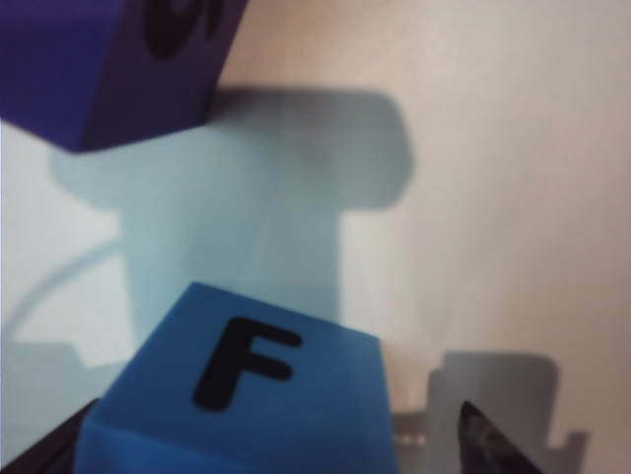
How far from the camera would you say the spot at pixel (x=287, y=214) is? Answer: 10.9 centimetres.
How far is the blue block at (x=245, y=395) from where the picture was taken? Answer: 8.2 centimetres.
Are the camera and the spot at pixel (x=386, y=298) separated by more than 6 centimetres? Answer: Yes.
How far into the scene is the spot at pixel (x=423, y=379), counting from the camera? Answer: 12.2 centimetres.
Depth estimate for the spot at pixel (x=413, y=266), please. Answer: 11.2 centimetres.
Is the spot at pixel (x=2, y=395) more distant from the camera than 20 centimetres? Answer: No.
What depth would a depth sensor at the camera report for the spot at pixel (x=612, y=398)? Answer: 12.1 centimetres.
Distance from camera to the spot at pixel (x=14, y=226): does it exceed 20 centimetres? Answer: No.
